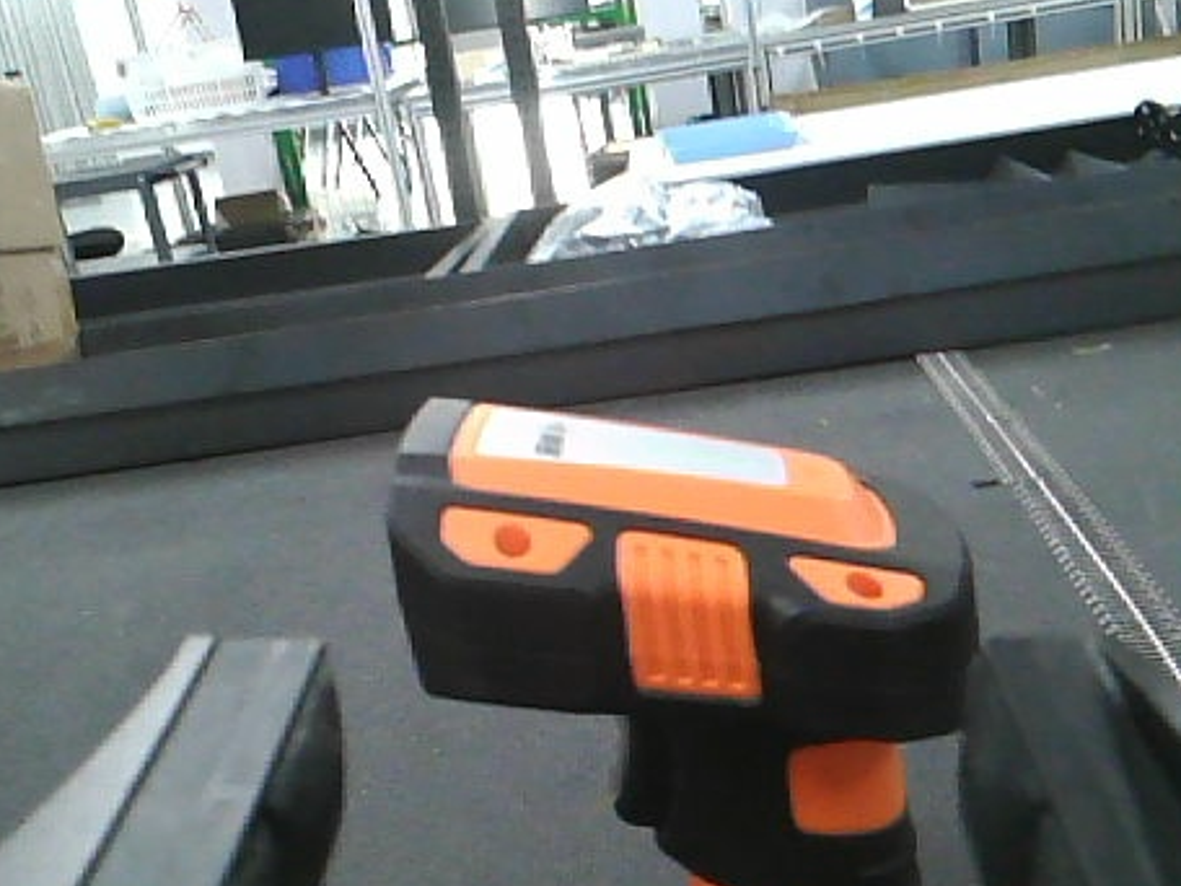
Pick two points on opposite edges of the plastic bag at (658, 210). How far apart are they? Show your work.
Real span ≈ 27.0 cm
Opposite edges: (548, 227), (758, 195)
Span in pixels = sqrt((758 - 548)^2 + (227 - 195)^2) = 212 px
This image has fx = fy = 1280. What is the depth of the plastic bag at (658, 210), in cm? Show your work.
Depth = focal length * real span / span in pixels = 1280 * 27.0 / 212 = 163.0 cm
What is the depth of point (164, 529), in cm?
73.5
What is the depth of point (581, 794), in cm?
43.2
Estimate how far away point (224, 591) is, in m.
0.639
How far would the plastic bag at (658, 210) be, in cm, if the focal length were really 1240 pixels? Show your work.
Depth = focal length * real span / span in pixels = 1240 * 27.0 / 212 = 157.9 cm
